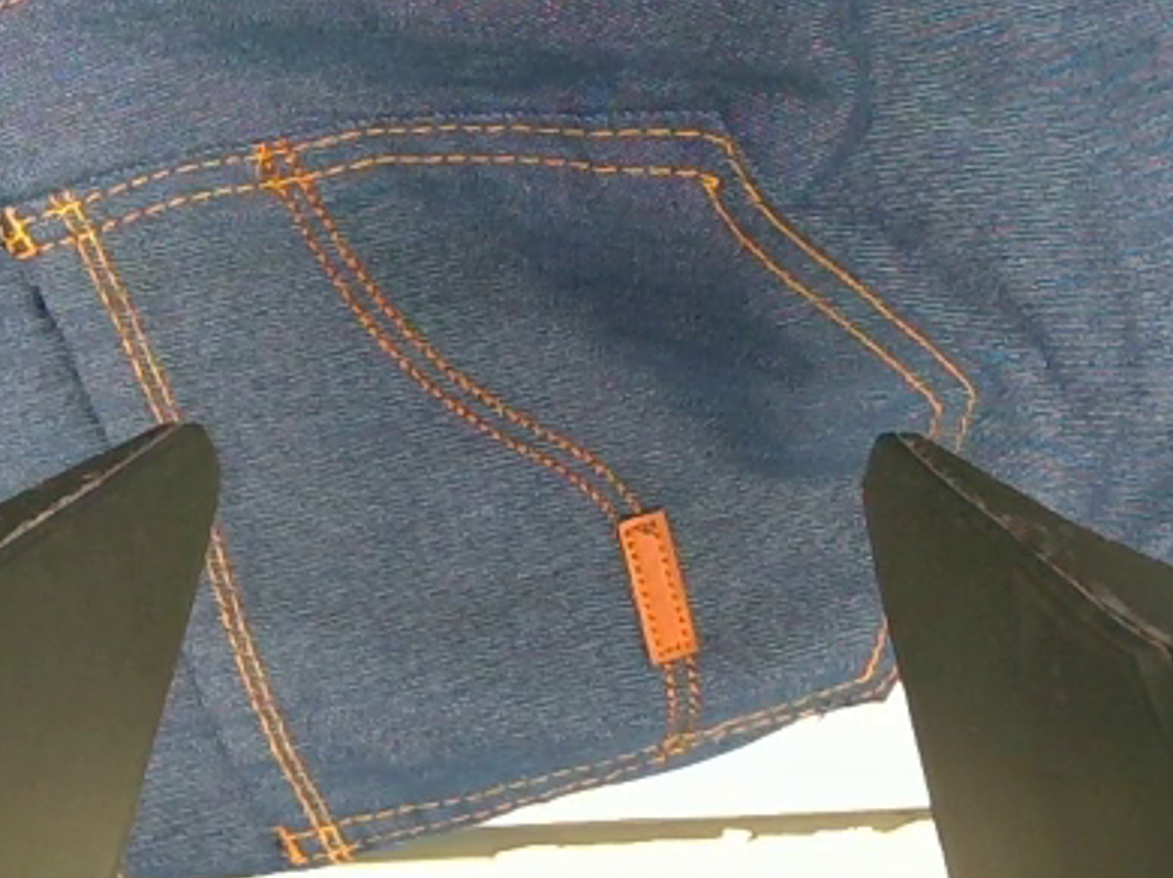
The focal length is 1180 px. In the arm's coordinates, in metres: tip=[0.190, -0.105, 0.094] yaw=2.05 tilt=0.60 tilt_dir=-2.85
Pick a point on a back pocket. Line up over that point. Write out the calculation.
Back pocket: at (539, 395)
Where the gripper would land: (504, 282)
Gap right in the picture ≈ 0.007 m
Gap up in the picture ≈ -0.024 m
Picture right, in the arm's axes = (cos(yaw), sin(yaw)) = (cos(2.05), sin(2.05)) = (-0.461, 0.887)
Picture up, in the arm's axes = (-sin(yaw), cos(yaw)) = (-0.887, -0.461)
Move = gap right × picture right + gap up × picture up = 0.007 × (-0.461, 0.887) + (-0.024) × (-0.887, -0.461) = (0.018, 0.017) m
Target = tip + move = (0.190, -0.105) + (0.018, 0.017) = (0.208, -0.088) m
Length of the move = √(0.018² + 0.017²) = 0.025 m
Already lined up (within 0.02 m)? 0.025 ≥ 0.02, so no
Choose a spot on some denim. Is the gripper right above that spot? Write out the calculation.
Denim: at (551, 55)
Where the gripper would land: (504, 282)
Gap right in the picture ≈ 0.010 m
Gap up in the picture ≈ 0.042 m
Picture right, in the arm's axes = (cos(yaw), sin(yaw)) = (cos(2.05), sin(2.05)) = (-0.461, 0.887)
Picture up, in the arm's axes = (-sin(yaw), cos(yaw)) = (-0.887, -0.461)
Move = gap right × picture right + gap up × picture up = 0.010 × (-0.461, 0.887) + 0.042 × (-0.887, -0.461) = (-0.042, -0.010) m
Target = tip + move = (0.190, -0.105) + (-0.042, -0.010) = (0.148, -0.115) m
Length of the move = √((-0.042)² + (-0.010)²) = 0.043 m
Lined up (within 0.02 m)? 0.043 ≥ 0.02, so no
